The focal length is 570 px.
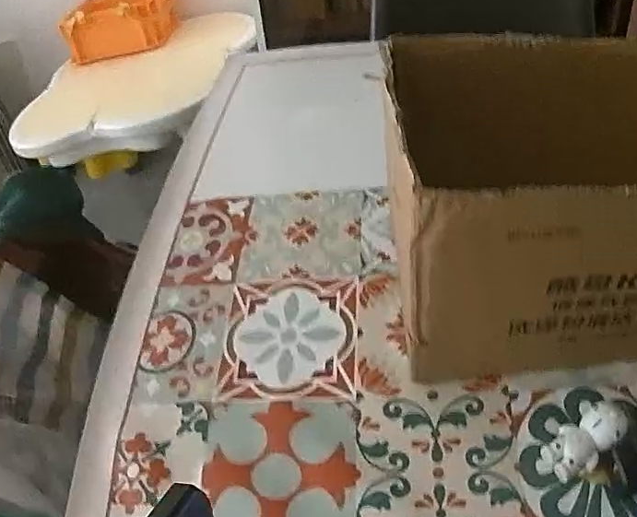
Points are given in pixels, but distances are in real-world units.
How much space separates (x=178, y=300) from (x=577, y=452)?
0.29 metres

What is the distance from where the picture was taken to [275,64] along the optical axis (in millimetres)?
656

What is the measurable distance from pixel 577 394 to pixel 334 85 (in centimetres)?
42.3

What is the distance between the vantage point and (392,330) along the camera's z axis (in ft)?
1.18

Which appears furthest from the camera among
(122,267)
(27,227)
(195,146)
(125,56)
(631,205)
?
(125,56)

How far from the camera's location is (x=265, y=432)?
12.64 inches

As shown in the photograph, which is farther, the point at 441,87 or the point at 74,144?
the point at 74,144

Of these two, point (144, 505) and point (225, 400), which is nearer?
point (144, 505)

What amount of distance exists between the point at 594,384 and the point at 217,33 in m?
1.34

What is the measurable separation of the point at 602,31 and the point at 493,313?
1.23 metres

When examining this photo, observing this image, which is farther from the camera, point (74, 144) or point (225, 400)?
point (74, 144)

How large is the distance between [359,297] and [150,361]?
0.490ft

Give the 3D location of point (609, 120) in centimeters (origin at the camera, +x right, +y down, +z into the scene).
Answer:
(19.3, -10.0, 34.2)

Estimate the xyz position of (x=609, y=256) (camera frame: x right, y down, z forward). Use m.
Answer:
(0.134, -0.003, 0.238)

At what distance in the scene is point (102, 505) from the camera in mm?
301

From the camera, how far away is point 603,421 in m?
0.26

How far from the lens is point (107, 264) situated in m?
0.48

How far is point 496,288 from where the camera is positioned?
25.9 centimetres

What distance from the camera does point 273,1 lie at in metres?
1.22

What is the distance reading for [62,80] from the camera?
1.37m

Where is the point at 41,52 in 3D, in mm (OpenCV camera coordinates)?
(-921, -679, 1605)

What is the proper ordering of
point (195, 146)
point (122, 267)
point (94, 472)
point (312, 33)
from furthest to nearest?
point (312, 33)
point (195, 146)
point (122, 267)
point (94, 472)

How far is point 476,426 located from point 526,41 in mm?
232
